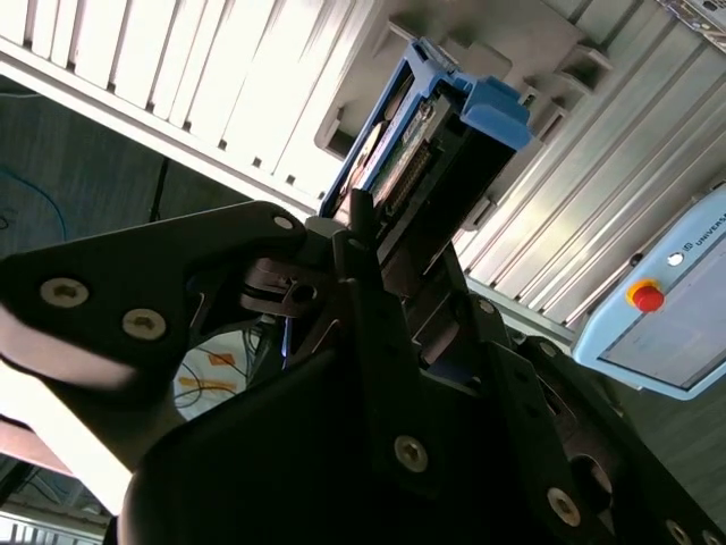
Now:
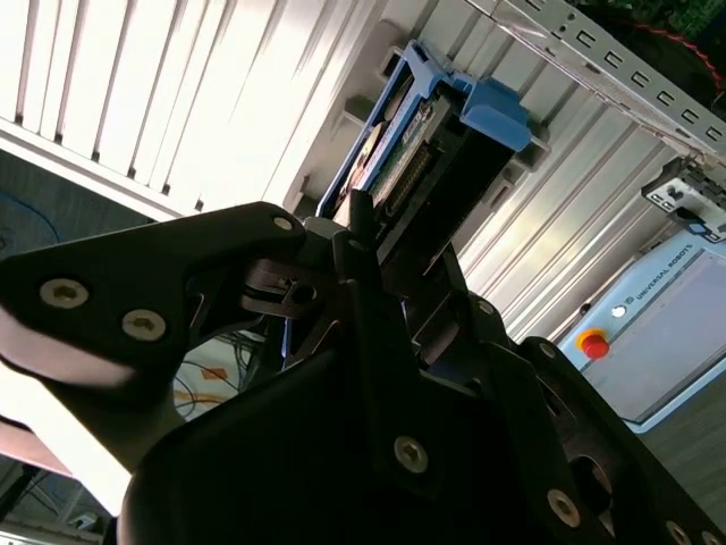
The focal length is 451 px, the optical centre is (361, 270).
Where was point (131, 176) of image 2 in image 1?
[149, 110]
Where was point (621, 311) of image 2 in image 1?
[678, 259]
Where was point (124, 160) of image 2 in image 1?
[141, 93]
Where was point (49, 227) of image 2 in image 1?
[52, 207]
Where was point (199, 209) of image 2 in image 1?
[222, 148]
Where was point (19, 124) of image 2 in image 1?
[28, 48]
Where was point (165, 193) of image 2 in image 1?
[185, 130]
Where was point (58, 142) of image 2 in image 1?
[70, 70]
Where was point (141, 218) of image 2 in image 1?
[147, 198]
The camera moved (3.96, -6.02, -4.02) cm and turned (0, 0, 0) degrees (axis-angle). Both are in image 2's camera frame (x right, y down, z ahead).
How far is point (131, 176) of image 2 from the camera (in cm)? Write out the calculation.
In image 1: (149, 110)
Lens distortion: small
With the camera's turn undone = (149, 110) rotated by (0, 0, 0) degrees = (149, 110)
Disparity in y = 110 - 176 = -66 px
Pixels from centre = 110 - 270 = -160 px
Depth = (focal length * move down - pixels from centre * move ahead) / disparity = (451 * (-6.02) - (-160) * (-4.02)) / (-66) = (-2715.02 - 643.2) / (-66) = -3358.22 / (-66) = 50.9 cm
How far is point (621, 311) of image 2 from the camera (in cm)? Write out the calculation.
In image 1: (678, 259)
Lens distortion: small
With the camera's turn undone = (678, 259) rotated by (0, 0, 0) degrees = (678, 259)
Disparity in x = 678 - 621 = 57 px
Pixels from centre = 678 - 361 = 317 px
Depth = (focal length * move right - pixels from centre * move ahead) / disparity = (451 * 3.96 - 317 * (-4.02)) / 57 = (1785.96 - (-1274.34)) / 57 = 3060.3 / 57 = 53.7 cm
